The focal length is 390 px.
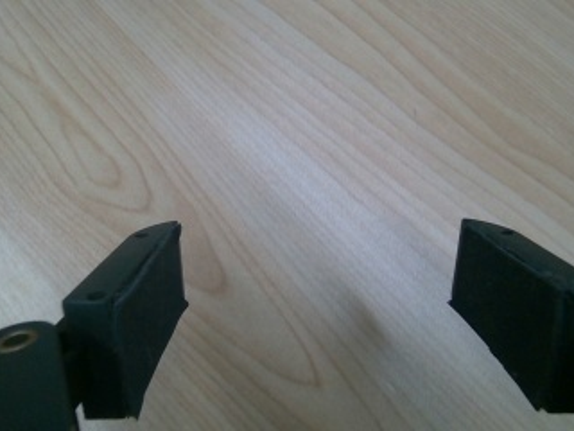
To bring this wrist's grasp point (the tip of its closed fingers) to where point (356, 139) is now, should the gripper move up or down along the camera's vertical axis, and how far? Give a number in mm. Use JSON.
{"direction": "up", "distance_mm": 36}

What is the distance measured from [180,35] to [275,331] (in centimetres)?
12.4

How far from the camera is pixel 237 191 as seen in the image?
138 mm

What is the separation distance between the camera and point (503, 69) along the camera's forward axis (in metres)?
0.178

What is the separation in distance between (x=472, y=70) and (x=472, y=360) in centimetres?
12.4

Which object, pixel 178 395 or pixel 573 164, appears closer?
pixel 178 395

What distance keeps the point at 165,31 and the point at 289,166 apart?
3.09 inches

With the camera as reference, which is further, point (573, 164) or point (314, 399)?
point (573, 164)

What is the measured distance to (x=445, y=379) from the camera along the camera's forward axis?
0.409ft

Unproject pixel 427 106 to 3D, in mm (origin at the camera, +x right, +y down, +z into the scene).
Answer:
(59, -46, 163)

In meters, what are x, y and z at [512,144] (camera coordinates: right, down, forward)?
(0.094, -0.030, 0.162)

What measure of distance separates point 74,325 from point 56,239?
74mm

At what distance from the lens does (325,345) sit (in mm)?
124

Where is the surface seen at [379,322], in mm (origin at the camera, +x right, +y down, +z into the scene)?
(30, 35, 128)

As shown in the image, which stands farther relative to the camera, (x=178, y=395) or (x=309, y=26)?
(x=309, y=26)

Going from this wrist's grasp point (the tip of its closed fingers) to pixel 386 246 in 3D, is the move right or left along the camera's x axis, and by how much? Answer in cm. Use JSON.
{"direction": "right", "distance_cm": 2.7}

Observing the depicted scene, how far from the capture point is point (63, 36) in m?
0.152

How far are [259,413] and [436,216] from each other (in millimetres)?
92

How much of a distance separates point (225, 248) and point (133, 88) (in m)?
0.072

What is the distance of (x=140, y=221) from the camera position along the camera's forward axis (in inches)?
5.10

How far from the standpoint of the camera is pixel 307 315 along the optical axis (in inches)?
4.97

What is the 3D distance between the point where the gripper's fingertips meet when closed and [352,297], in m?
0.030

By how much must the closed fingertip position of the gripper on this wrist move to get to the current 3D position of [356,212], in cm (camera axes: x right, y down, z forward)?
(1.6, -0.7, 2.9)

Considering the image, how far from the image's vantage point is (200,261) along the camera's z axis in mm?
128

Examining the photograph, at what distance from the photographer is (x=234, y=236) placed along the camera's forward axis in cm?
13.2
